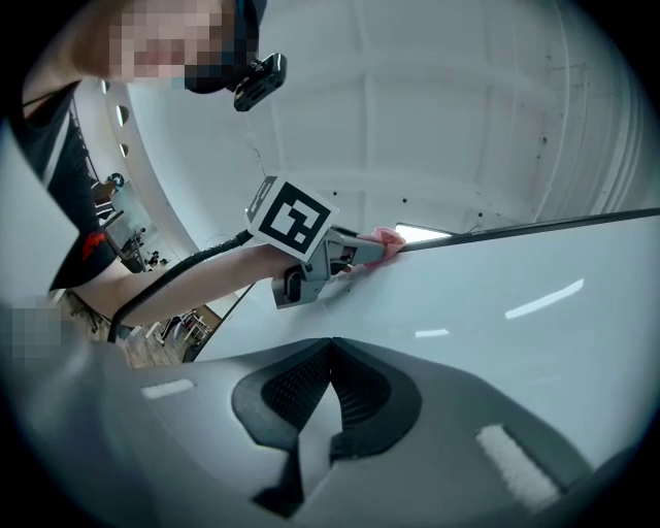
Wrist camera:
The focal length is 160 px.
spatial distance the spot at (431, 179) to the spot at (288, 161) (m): 2.18
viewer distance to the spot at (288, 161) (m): 2.28
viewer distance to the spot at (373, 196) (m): 2.12
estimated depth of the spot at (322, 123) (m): 1.72
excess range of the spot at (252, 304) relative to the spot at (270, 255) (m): 0.19
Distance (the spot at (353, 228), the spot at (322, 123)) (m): 1.68
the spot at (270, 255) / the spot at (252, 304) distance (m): 0.27
